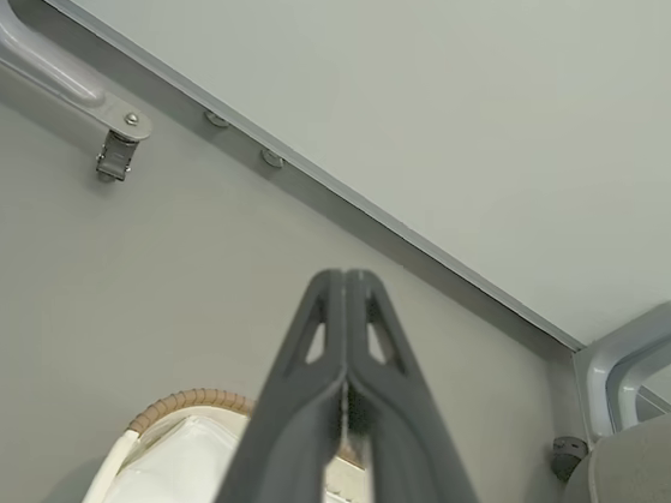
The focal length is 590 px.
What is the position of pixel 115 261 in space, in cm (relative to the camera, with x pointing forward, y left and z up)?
(60.7, 22.7, -1.0)

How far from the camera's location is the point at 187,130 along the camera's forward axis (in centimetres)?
78.5

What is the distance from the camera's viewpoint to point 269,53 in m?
0.674

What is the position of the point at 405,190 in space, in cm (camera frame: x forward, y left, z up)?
(77.2, -9.3, 8.1)

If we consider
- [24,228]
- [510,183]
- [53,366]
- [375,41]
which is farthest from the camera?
[510,183]

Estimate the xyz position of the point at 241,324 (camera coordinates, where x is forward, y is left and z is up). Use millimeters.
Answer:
(656, 103, -82)

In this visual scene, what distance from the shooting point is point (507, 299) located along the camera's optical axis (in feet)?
2.860

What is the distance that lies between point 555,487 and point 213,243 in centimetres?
57.2

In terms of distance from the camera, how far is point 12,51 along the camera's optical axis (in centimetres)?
56.8

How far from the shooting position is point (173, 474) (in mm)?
428

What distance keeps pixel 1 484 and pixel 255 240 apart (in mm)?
389

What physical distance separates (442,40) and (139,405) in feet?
1.582

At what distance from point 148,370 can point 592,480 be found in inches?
20.08

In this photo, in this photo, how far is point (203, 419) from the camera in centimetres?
41.7

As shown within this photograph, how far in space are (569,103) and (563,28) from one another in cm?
8.9

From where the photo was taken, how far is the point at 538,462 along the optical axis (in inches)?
32.08

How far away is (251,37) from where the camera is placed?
2.178 feet

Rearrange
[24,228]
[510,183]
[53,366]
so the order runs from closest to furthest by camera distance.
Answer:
[53,366], [24,228], [510,183]

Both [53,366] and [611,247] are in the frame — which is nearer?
[53,366]

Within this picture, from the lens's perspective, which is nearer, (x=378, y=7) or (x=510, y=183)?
(x=378, y=7)

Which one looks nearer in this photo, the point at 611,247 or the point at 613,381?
the point at 611,247

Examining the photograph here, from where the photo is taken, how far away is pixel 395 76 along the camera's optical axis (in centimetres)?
66.9

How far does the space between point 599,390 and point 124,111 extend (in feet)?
2.495
